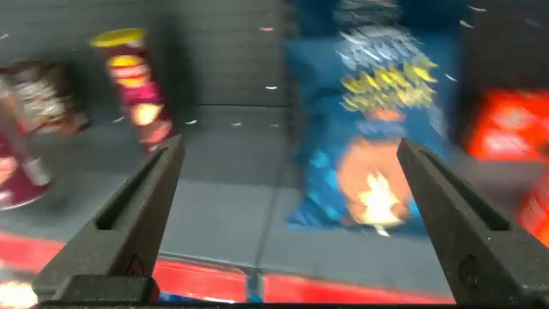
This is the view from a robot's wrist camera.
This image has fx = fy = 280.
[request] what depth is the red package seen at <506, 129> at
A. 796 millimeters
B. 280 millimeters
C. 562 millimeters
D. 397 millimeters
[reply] D. 397 millimeters
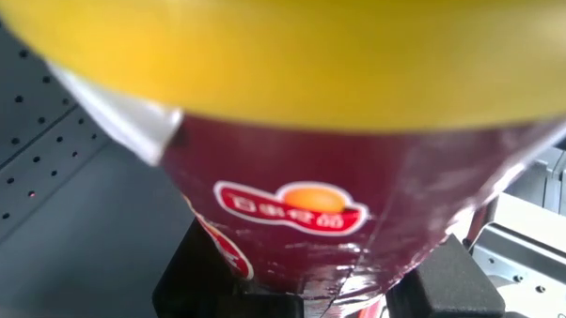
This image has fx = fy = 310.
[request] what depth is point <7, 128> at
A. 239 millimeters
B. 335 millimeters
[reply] A. 239 millimeters
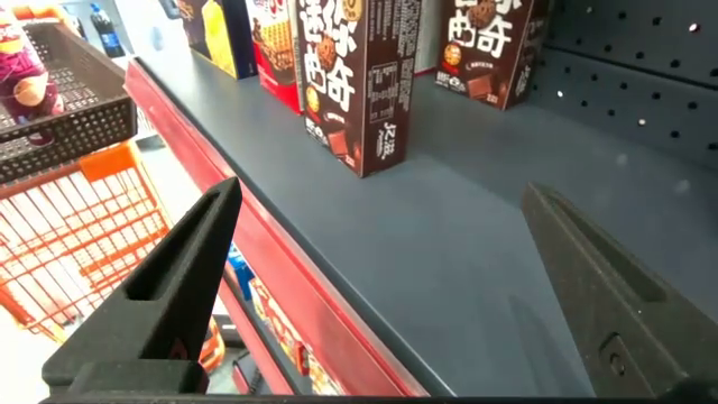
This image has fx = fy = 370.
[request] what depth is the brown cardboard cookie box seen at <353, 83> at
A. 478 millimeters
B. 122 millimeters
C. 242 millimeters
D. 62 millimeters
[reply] C. 242 millimeters
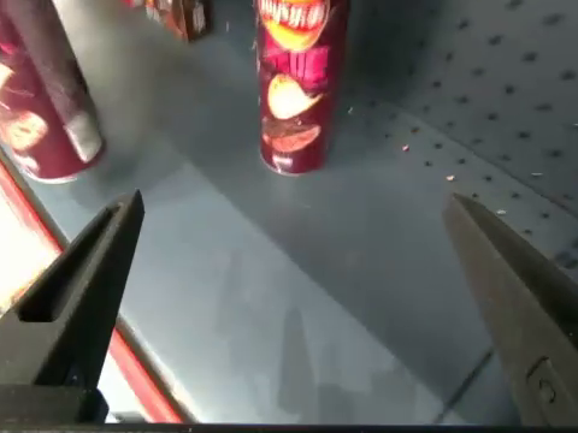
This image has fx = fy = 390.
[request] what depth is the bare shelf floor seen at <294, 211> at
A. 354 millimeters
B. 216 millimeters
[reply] A. 354 millimeters
